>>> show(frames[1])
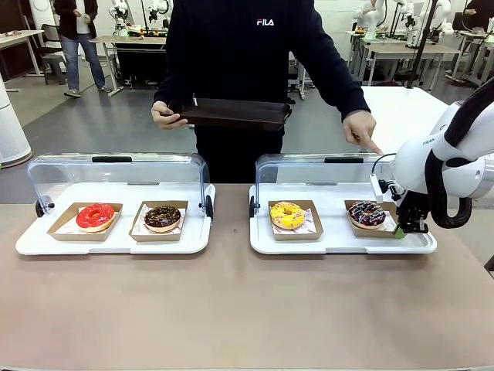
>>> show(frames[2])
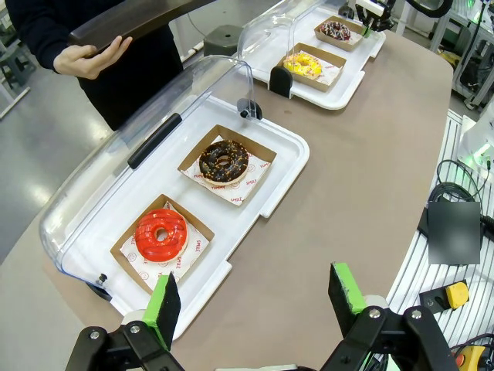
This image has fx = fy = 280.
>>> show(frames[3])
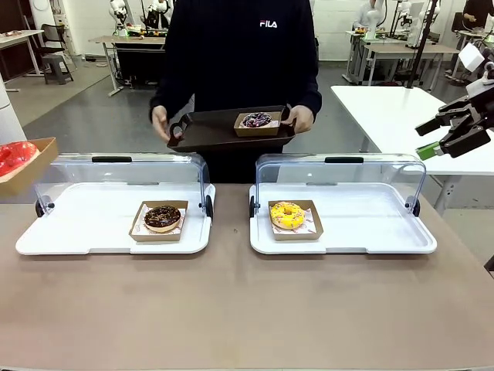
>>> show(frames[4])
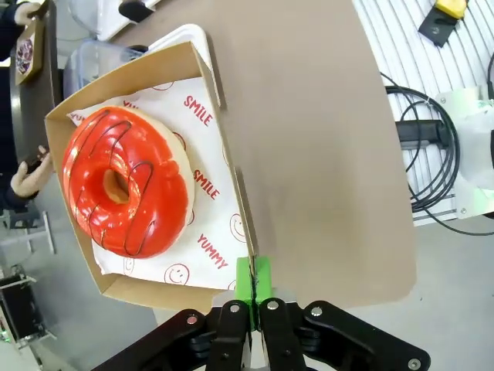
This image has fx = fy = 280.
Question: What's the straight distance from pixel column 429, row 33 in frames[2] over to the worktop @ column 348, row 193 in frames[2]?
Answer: 301.3cm

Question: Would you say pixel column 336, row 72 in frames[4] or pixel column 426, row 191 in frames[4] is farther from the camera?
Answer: Pixel column 426, row 191 in frames[4]

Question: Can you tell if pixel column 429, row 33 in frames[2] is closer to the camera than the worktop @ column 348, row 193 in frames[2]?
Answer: No

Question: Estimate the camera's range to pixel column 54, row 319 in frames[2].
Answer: 117.1cm

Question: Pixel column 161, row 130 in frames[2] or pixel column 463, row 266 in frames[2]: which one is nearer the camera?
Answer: Pixel column 161, row 130 in frames[2]

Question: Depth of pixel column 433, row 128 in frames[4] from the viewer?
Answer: 41.2cm

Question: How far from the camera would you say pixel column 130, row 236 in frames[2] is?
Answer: 47.0cm

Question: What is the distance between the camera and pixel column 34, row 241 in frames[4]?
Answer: 296.4cm

